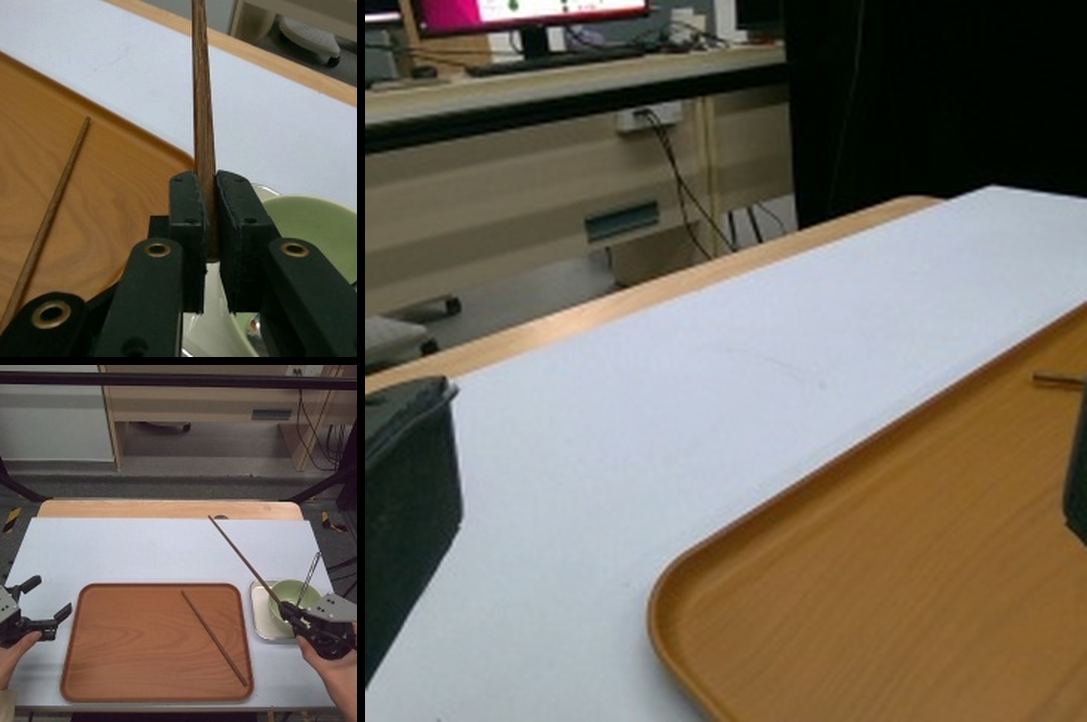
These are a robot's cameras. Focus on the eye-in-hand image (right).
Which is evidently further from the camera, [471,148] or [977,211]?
[471,148]

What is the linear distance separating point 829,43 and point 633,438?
1.281 meters

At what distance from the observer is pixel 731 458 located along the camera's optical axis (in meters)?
0.303

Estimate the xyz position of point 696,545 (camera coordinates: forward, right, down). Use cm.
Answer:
(23.4, -1.1, 6.6)

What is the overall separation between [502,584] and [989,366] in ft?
0.835

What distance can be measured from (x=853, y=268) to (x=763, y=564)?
327 mm

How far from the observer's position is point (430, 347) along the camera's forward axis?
1.793 m

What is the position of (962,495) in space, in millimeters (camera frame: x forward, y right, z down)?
(267, 94, 54)

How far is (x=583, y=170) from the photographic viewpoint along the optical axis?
1.460 meters

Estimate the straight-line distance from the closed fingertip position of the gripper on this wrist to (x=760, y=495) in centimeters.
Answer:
17.5

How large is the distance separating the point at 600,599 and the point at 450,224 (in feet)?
4.154

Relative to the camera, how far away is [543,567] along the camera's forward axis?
248mm

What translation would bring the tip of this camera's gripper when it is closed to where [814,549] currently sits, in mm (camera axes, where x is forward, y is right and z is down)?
(132, 29, 64)

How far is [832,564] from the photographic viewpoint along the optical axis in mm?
238

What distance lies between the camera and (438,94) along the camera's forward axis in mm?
1161

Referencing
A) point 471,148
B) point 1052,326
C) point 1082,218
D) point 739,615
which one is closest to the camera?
point 739,615

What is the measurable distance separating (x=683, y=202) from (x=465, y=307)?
0.899 metres

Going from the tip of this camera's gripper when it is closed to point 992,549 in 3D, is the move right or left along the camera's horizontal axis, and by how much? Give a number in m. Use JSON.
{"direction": "right", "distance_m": 0.092}

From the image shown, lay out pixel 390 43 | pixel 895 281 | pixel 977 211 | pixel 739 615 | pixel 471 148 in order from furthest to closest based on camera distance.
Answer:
pixel 390 43, pixel 471 148, pixel 977 211, pixel 895 281, pixel 739 615

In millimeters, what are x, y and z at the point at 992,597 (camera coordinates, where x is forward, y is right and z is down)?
(220, 88, 78)

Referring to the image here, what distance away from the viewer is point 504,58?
1.706 metres

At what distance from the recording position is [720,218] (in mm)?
1732

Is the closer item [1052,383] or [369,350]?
[1052,383]

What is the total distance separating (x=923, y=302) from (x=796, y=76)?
1138 millimetres

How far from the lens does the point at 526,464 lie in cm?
30.9

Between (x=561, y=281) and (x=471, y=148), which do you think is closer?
(x=471, y=148)

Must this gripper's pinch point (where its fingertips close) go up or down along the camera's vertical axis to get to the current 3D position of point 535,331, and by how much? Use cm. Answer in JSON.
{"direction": "up", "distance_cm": 2.8}
